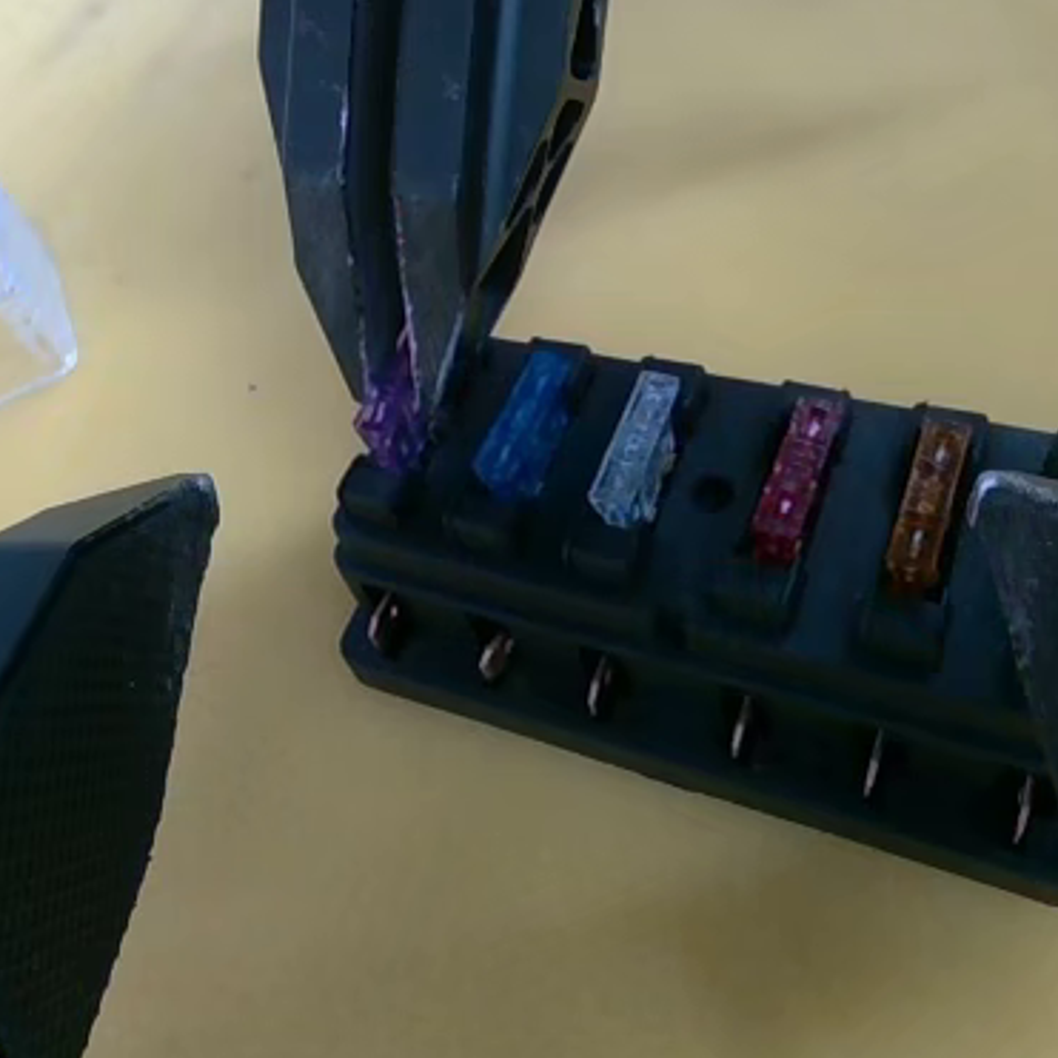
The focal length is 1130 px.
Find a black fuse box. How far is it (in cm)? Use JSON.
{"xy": [834, 700], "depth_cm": 12.2}
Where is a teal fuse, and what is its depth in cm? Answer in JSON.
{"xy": [517, 452], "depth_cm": 13.6}
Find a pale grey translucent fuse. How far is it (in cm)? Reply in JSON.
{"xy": [643, 449], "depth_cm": 13.4}
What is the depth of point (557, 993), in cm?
12.1
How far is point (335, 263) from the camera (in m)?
0.133
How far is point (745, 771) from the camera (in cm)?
13.0
